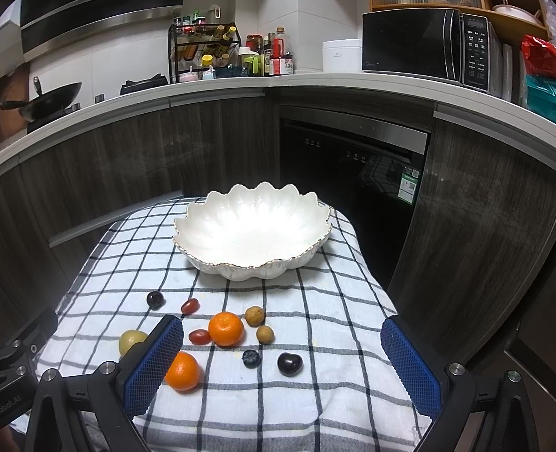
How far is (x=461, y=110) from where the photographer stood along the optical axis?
1.074 ft

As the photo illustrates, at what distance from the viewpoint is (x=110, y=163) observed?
2.151 ft

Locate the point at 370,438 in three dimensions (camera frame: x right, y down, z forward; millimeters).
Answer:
(92, 206, 155)

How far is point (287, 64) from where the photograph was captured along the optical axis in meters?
0.861

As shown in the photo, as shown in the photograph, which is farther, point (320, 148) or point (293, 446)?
point (320, 148)

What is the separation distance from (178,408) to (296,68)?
1.174 meters

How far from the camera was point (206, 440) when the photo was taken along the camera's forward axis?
16.5 cm

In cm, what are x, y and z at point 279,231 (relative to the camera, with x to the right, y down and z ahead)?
(0.4, 1.2, 50.0)

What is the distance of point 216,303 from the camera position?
13.65 inches

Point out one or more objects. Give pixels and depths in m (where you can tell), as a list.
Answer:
- checked cloth [278,402]: 0.210 m
- white scalloped bowl [253,231]: 0.503 m
- yellow-green fruit [131,340]
- built-in dishwasher [353,178]: 0.671 m
- blueberry [251,358]: 0.252 m

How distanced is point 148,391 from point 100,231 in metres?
0.898

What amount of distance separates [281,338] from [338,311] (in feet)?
0.297

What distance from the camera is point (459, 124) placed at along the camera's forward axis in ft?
1.122

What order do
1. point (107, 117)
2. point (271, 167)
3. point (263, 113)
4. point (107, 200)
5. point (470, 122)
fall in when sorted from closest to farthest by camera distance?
point (470, 122) < point (107, 117) < point (107, 200) < point (263, 113) < point (271, 167)

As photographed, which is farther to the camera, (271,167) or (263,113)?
(271,167)

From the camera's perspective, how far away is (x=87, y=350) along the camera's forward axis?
24.2 cm

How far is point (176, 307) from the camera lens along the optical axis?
0.337m

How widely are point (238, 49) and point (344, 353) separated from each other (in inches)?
52.43
